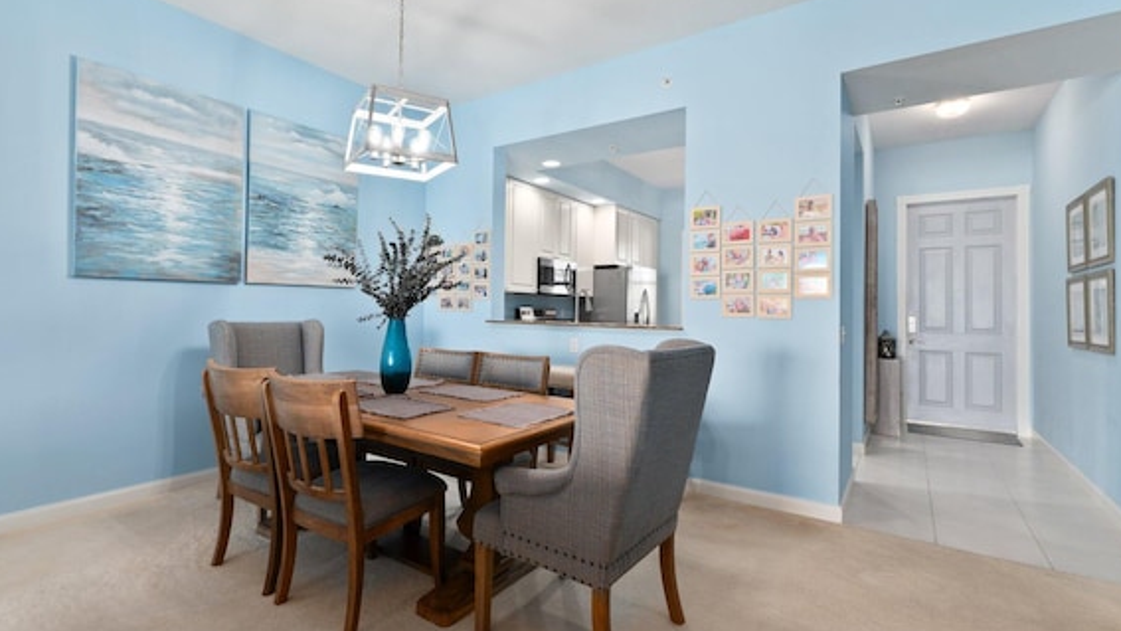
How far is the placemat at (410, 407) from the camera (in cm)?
218.2
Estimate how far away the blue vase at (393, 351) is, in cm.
248.0
